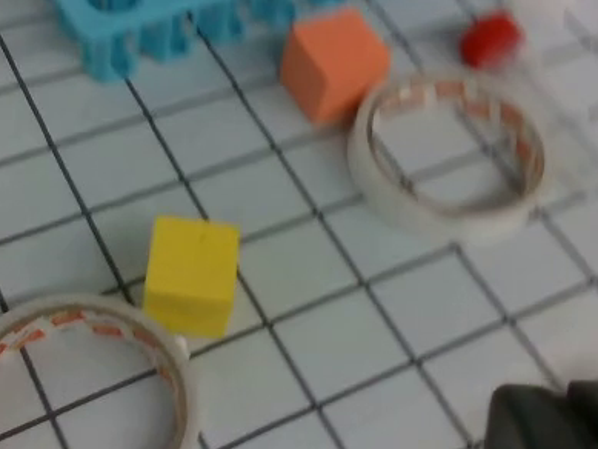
Would the tape roll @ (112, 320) have a bigger row number than the orange cube @ (335, 56) in an image array where row 0 is the top?
a) no
b) yes
b
If this image had been mistakenly mirrored left-to-right, on which side of the tape roll would the orange cube @ (335, 56) appear, right or left?
a) right
b) left
b
Turning the picture 90 degrees anticlockwise into portrait, which half would hold the tape roll, the bottom or top?
a) top
b) bottom
b
Between the orange cube @ (335, 56) and the yellow cube @ (191, 276), which has the larger pixel column number, counting from the image's left edge: the orange cube @ (335, 56) or the yellow cube @ (191, 276)?
a) the orange cube
b) the yellow cube
a
Does the yellow cube @ (191, 276) fall inside the right half of the frame?
a) yes
b) no
b
If a list named the yellow cube @ (191, 276) as the compact one and the tape roll as the bulky one, would the list contain an error?
a) no
b) yes
a
